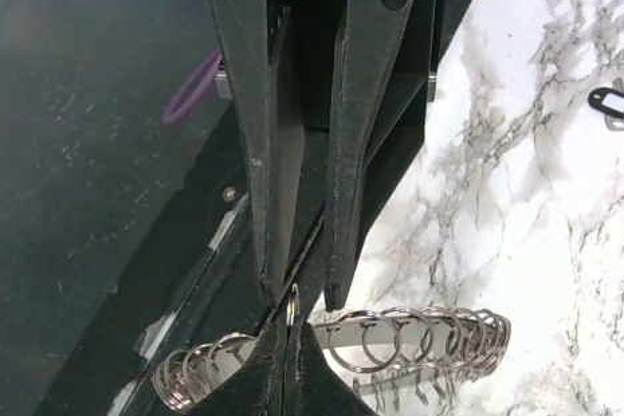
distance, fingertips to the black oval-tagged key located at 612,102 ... 38.8 cm.
